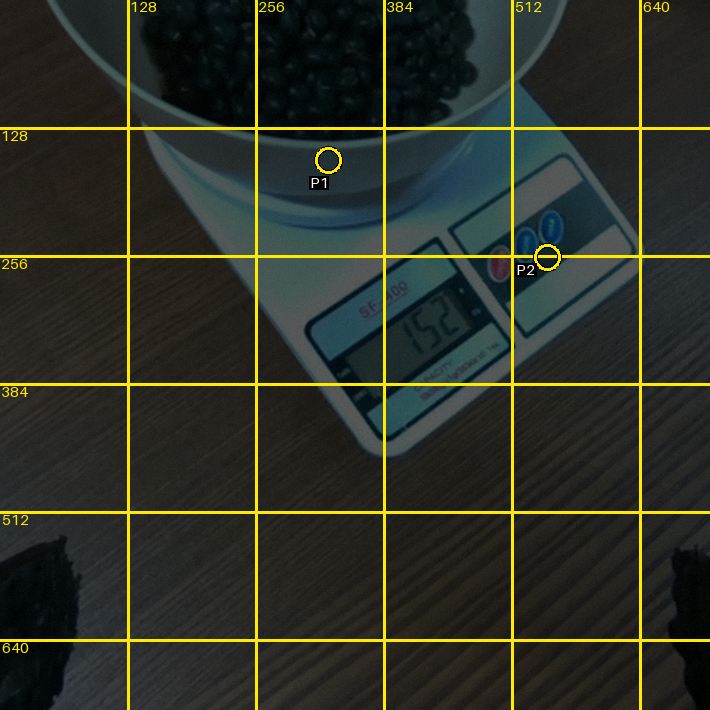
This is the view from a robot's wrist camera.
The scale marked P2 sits 20 cm from the gripper's fingertips.
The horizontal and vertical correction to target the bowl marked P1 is 2 cm to the left and 4 cm up.
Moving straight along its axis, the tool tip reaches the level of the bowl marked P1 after 11 cm.
